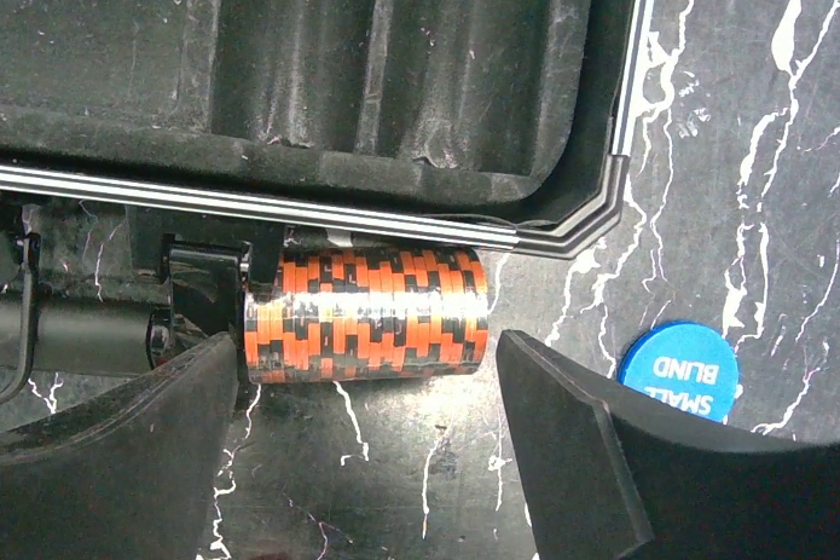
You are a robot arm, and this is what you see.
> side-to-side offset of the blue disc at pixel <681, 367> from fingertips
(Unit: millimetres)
124 millimetres right, roughly.
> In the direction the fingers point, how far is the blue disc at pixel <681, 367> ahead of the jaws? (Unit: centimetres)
I'd say 1.5 centimetres.
